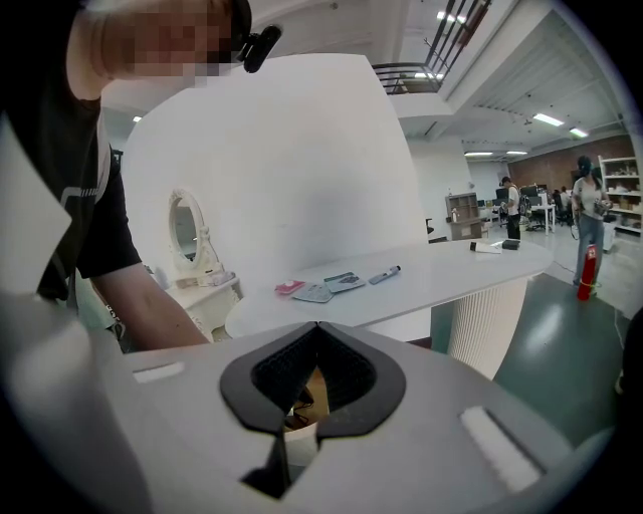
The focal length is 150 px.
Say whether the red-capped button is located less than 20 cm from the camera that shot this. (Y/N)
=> I can't spot any red-capped button.
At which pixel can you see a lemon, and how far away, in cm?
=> I don't see a lemon.
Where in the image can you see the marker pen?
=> <385, 275>
